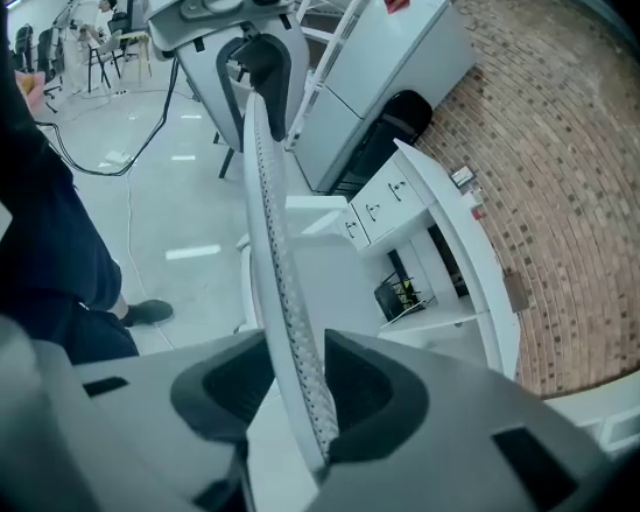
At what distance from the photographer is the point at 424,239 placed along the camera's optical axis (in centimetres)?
113.4

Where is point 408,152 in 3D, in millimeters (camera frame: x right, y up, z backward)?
(432, 483, -723)

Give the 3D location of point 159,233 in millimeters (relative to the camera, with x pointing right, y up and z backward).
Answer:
(-833, 107, -692)

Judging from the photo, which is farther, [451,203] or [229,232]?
[229,232]

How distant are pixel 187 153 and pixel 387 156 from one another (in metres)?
1.448

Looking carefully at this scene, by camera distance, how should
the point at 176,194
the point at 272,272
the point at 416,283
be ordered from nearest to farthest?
1. the point at 272,272
2. the point at 176,194
3. the point at 416,283

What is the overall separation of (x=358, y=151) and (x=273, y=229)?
1.150m

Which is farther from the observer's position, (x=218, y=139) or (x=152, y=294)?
(x=218, y=139)

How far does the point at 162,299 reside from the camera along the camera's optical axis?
610 mm

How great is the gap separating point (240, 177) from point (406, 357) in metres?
1.311

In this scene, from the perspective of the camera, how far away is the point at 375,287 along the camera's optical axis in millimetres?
1273

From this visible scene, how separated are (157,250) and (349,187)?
1288 millimetres

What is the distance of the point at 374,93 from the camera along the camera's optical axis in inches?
27.27

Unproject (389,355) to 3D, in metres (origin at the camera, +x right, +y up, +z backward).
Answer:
(0.031, -0.043, -0.070)

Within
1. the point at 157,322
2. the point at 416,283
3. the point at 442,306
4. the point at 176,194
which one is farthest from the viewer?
the point at 416,283

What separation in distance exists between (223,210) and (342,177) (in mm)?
817

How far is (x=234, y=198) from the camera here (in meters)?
0.997

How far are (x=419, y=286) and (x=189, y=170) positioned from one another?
6.024 feet

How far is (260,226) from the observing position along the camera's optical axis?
0.309 ft

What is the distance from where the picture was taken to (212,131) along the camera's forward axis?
3.696 feet

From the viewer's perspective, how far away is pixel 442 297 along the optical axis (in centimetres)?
107.2

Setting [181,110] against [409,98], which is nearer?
[409,98]

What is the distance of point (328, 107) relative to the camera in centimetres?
95.7
